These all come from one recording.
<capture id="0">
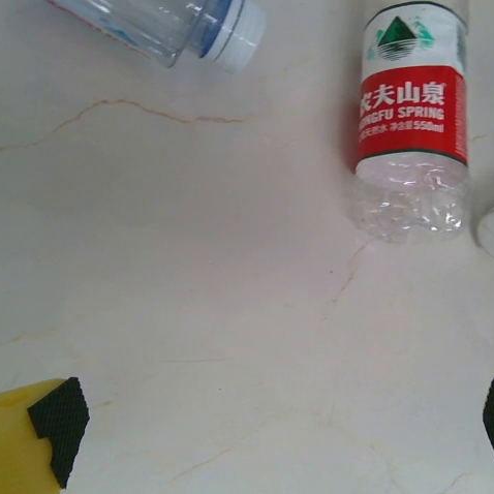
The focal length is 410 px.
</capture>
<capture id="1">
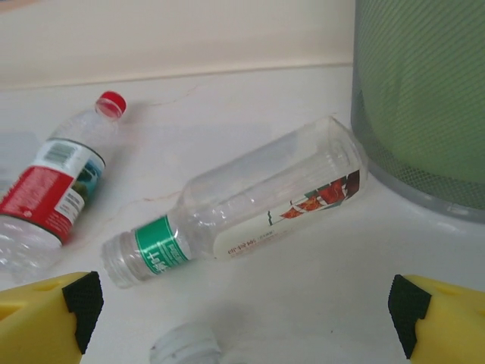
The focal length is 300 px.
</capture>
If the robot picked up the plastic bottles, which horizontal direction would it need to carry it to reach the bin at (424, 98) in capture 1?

Right

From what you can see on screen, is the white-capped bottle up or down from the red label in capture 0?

Up

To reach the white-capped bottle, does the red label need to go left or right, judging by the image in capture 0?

Left

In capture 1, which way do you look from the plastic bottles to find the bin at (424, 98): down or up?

Up

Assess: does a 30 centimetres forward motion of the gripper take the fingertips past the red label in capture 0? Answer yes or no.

Yes

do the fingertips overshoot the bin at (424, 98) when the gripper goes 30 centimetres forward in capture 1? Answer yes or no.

Yes

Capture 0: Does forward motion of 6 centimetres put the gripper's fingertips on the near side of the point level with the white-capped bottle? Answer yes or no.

Yes

